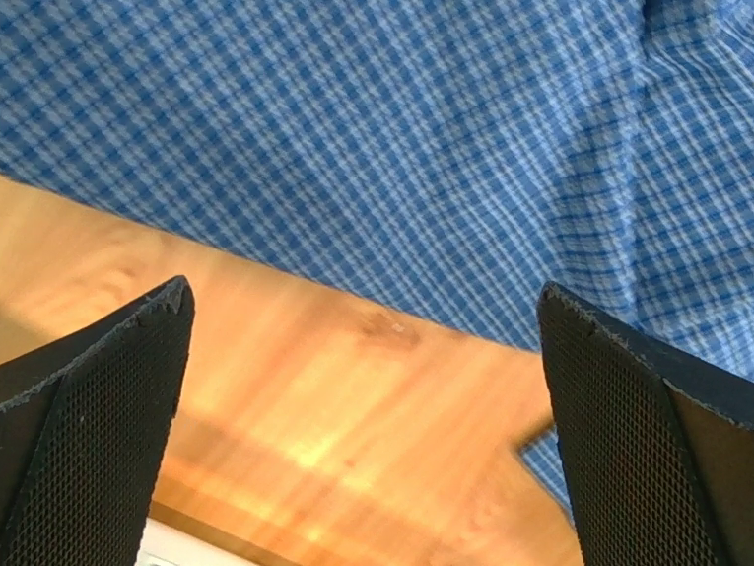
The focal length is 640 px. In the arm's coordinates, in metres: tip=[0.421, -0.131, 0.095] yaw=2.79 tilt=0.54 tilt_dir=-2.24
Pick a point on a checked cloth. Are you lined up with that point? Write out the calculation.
Checked cloth: pixel (497, 78)
Where the gripper would land: (323, 187)
Offset right in the picture: about 0.061 m
Offset up in the picture: about 0.036 m
Picture right, in the arm's axes = (cos(yaw), sin(yaw)) = (cos(2.79), sin(2.79)) = (-0.939, 0.344)
Picture up, in the arm's axes = (-sin(yaw), cos(yaw)) = (-0.344, -0.939)
Move = offset right * picture right + offset up * picture up = 0.061 * (-0.939, 0.344) + 0.036 * (-0.344, -0.939) = (-0.070, -0.013) m
New position = tip + move = (0.421, -0.131) + (-0.070, -0.013) = (0.351, -0.144) m
Distance to move = sqrt((-0.070)^2 + (-0.013)^2) = 0.071 m
Lined up (within 0.02 m)? 0.071 >= 0.02, so no
